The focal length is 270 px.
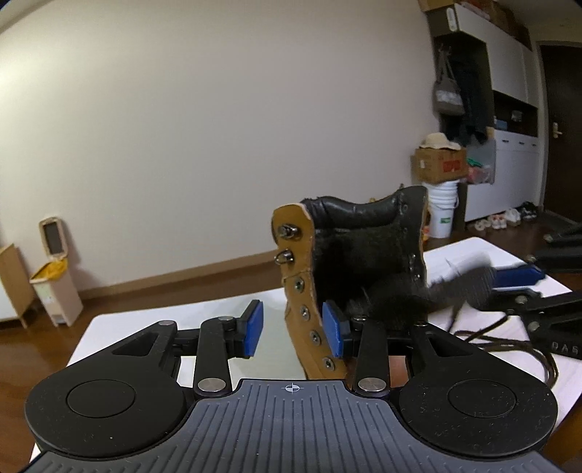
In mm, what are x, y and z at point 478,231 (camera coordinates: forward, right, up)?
(2019, 1663, 63)

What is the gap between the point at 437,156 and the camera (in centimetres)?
176.9

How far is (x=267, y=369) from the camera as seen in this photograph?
29.3cm

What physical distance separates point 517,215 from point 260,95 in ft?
8.80

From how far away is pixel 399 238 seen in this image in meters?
0.24

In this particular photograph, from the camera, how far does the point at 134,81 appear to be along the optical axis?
1.30m

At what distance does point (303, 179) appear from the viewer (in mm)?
1860

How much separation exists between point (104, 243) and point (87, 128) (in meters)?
0.80

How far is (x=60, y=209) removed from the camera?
4.592 ft

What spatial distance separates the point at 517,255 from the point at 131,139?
9.532ft

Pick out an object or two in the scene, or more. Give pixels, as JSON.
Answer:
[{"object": "white bench", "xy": [204, 313]}]

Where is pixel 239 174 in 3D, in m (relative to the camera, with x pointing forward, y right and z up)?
(1.720, -0.331, 0.412)

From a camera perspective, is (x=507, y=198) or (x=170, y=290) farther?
(x=507, y=198)

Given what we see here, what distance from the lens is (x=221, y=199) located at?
1.75m

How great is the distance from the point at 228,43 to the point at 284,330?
1.74m

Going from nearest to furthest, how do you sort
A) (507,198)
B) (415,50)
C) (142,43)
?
(142,43)
(415,50)
(507,198)

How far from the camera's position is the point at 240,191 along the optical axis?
69.40 inches

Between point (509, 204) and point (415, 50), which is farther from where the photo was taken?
point (509, 204)
